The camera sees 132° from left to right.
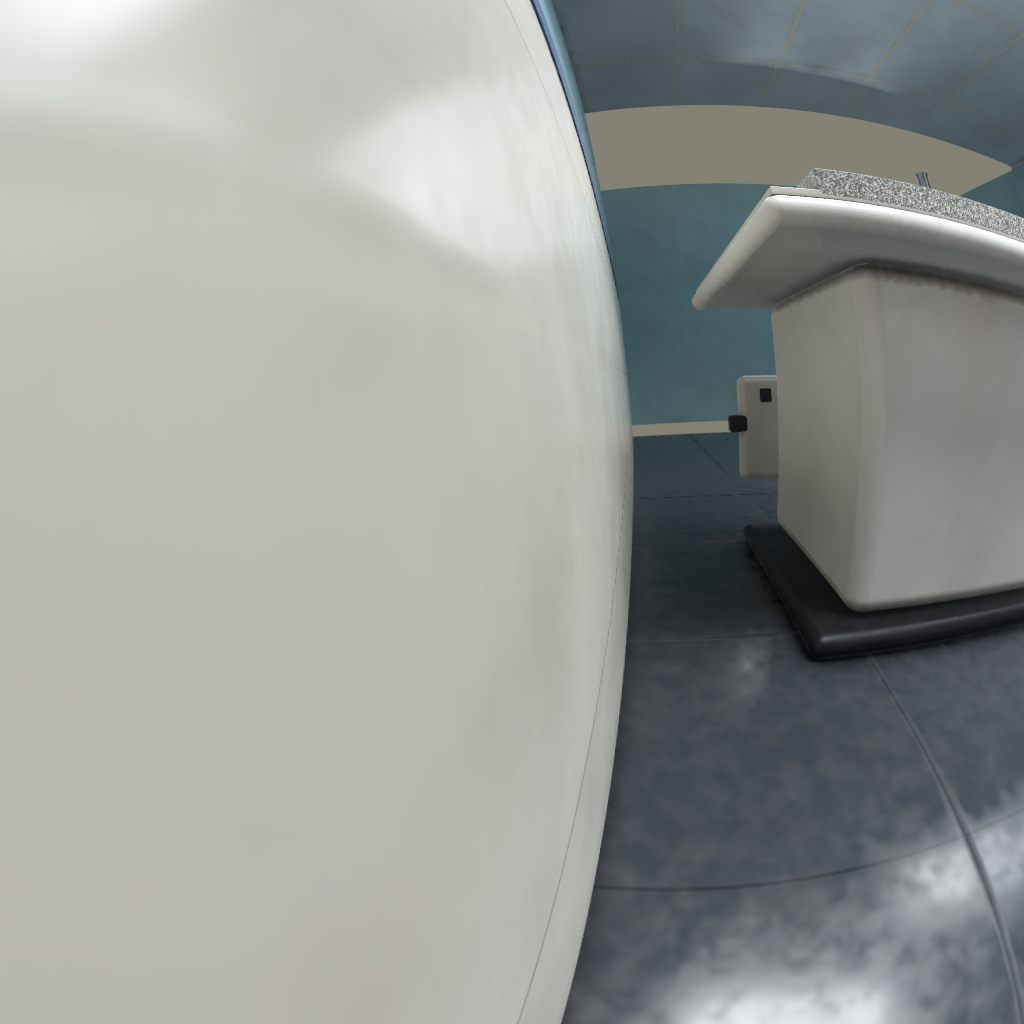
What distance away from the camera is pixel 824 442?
85.0cm

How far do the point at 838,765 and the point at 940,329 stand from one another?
81.5 centimetres

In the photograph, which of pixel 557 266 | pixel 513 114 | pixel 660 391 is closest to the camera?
pixel 513 114

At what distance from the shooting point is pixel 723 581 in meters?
1.15

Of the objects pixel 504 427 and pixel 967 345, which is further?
pixel 967 345

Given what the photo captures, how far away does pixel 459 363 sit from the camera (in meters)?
0.10

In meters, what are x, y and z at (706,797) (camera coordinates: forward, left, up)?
(0.510, -0.284, -0.417)

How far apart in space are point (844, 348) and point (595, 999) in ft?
3.64

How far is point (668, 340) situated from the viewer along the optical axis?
472.2 centimetres

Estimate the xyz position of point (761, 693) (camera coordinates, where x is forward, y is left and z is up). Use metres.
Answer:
(0.694, -0.469, -0.341)

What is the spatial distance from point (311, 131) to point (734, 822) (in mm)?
721

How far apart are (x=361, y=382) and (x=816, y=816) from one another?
72.3 centimetres

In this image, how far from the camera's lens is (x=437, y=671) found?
0.08m

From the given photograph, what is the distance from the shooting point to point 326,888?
4.3 centimetres

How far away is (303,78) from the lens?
3.9 centimetres

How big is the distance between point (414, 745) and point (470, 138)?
16.9 centimetres

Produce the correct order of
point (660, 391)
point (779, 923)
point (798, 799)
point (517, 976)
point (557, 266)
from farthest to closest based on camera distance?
1. point (660, 391)
2. point (798, 799)
3. point (779, 923)
4. point (557, 266)
5. point (517, 976)

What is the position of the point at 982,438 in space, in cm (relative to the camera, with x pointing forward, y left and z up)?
(53.6, -97.8, 15.3)

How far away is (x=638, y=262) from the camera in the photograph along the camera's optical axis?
14.837 feet

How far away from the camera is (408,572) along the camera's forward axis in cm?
7.6

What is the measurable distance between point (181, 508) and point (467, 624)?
0.07 metres

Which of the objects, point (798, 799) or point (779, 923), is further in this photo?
point (798, 799)

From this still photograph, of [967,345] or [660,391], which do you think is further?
[660,391]
